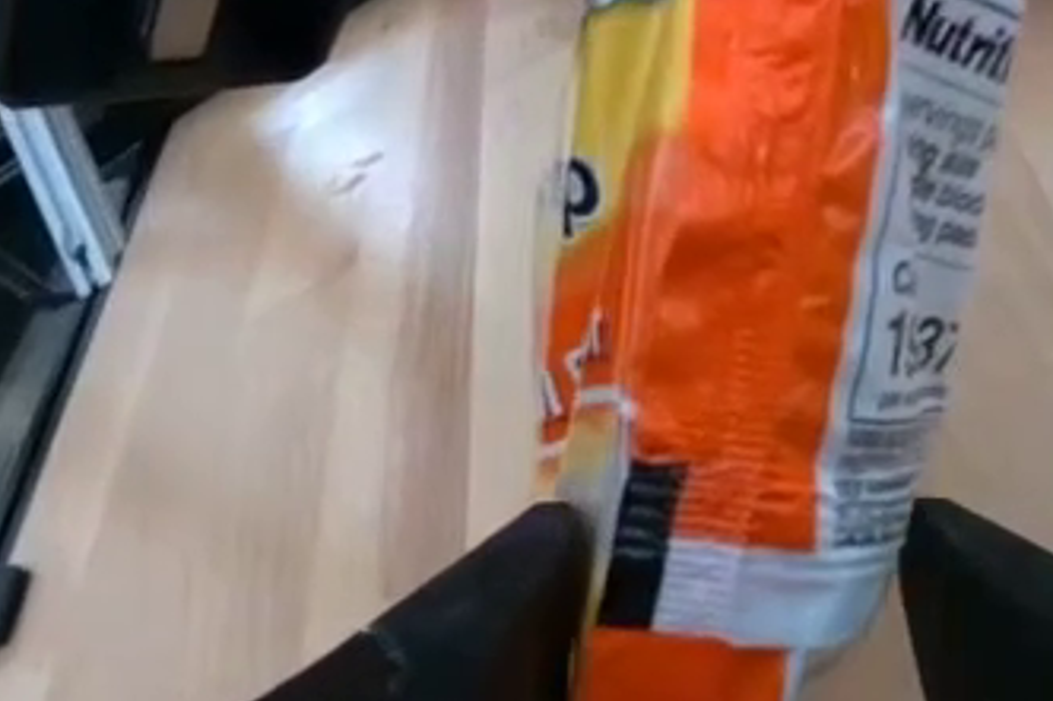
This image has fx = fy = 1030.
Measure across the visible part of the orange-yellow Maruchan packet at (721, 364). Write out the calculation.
True size ≈ 4.1 cm
Edges: (547, 335), (944, 403)
Apparent size = √((944 − 547)² + (403 − 335)²) = 403 px
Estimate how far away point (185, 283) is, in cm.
37.7
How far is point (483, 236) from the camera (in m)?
0.295
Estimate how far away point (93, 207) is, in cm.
42.2
